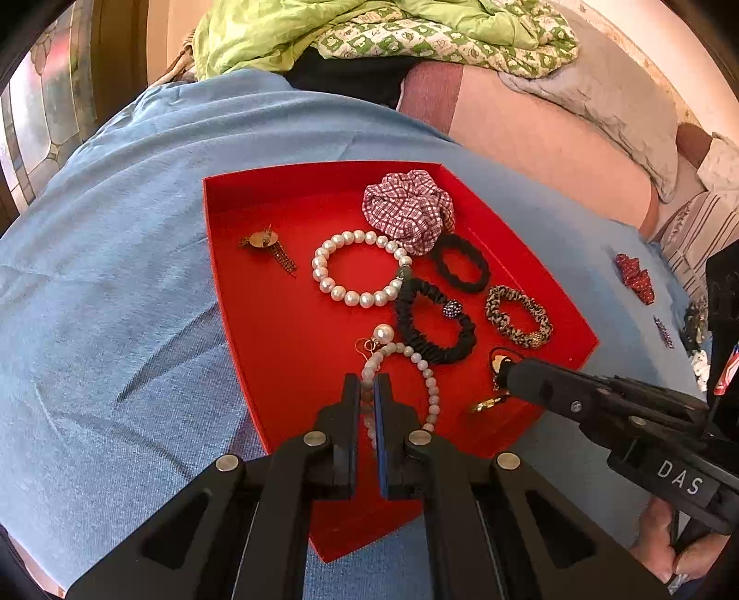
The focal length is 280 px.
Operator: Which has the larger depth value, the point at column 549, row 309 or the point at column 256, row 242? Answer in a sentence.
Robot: Between the point at column 549, row 309 and the point at column 256, row 242, the greater distance from the camera belongs to the point at column 549, row 309.
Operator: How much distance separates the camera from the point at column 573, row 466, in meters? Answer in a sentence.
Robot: The distance between the lens and the point at column 573, row 466 is 0.139 meters.
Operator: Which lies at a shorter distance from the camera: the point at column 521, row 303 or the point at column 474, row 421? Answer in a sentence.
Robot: Of the point at column 521, row 303 and the point at column 474, row 421, nearest the camera position is the point at column 474, row 421.
